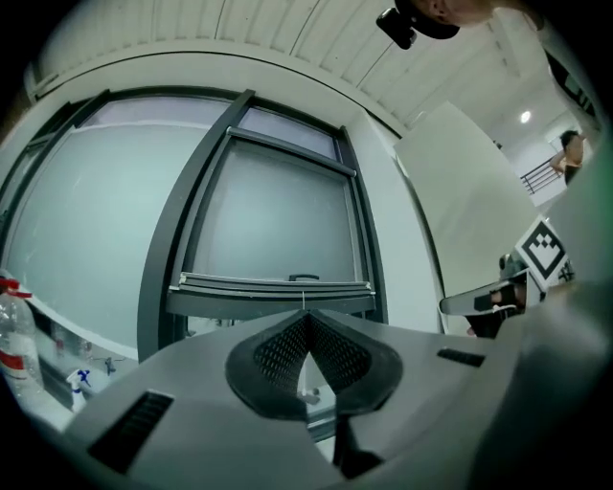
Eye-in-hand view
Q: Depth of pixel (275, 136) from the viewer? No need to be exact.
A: 914 mm
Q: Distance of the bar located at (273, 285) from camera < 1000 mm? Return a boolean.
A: true
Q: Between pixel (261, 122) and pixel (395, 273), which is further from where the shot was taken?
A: pixel (261, 122)
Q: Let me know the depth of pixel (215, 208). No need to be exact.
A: 553 mm
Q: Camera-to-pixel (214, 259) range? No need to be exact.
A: 496 mm
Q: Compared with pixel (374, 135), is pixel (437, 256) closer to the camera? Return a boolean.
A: true
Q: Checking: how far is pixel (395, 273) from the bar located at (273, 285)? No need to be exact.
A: 559 mm
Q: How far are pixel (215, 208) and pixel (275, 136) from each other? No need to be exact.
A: 754 mm
